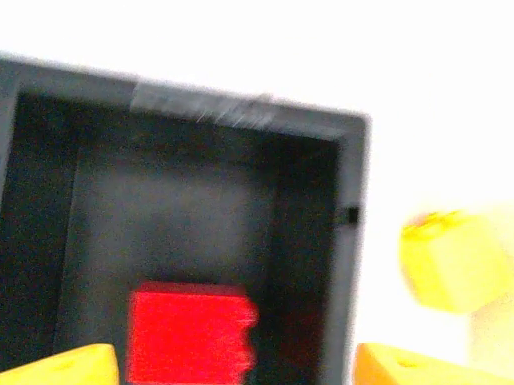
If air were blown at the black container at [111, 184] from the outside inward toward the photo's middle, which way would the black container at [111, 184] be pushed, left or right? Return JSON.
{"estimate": "right"}

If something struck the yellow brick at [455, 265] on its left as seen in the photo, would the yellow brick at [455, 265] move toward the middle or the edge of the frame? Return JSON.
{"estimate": "the edge"}

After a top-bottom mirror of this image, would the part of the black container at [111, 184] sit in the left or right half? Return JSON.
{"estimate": "left"}

